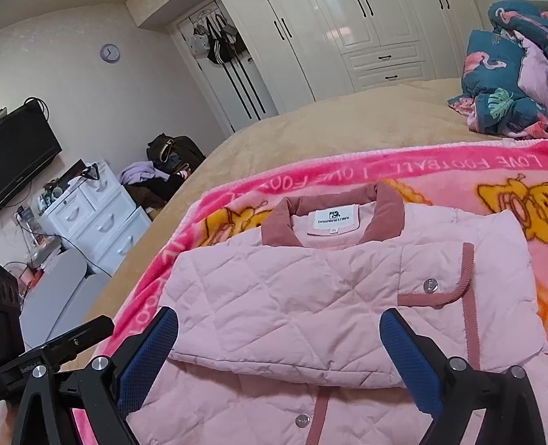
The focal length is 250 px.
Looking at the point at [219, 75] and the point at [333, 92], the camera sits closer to the point at [333, 92].
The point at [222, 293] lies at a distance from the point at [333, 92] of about 2.37 m.
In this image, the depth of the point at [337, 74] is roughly 2.02 m.
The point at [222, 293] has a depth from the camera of 0.30 m.
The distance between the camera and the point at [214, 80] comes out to 2.84 m.
